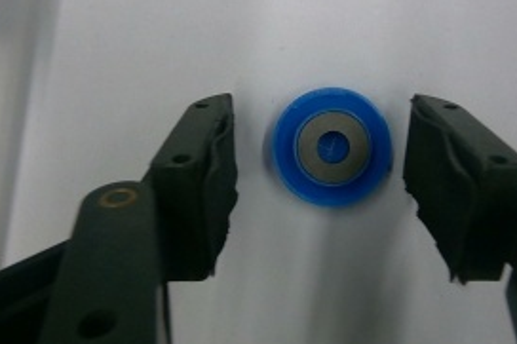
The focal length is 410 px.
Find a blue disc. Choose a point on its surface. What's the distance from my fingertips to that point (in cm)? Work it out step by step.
Where the fingertips would meet: pixel (313, 126), depth ≈ 10.8 cm
Blue disc: pixel (331, 147), depth ≈ 10.3 cm
Forward = object depth - fingertip depth = 10.3 - 10.8 = -0.5 cm
Right of the fingertips ≈ 0.4 cm
Down from the fingertips ≈ 0.5 cm
Straight-line distance = √(forward² + right² + down²) = √((-0.5)² + 0.4² + 0.5²) = 0.8 cm
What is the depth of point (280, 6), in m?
0.107
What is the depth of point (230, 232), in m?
0.108
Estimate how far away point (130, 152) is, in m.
0.106
